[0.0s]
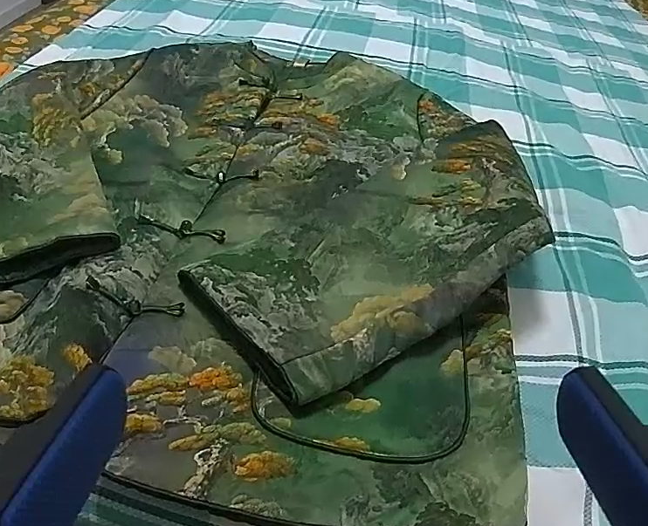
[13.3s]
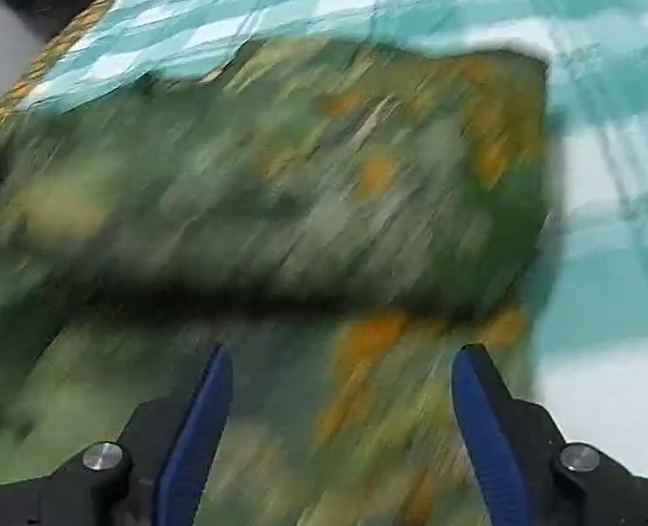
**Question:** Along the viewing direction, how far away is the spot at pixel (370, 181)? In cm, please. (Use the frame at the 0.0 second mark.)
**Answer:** 49.4 cm

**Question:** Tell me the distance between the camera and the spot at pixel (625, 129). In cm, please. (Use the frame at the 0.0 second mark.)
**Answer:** 72.2 cm

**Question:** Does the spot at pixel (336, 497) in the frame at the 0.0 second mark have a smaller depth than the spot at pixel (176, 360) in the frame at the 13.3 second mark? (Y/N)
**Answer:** N

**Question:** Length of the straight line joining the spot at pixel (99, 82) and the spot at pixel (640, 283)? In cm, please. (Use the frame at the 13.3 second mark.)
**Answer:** 66.3 cm

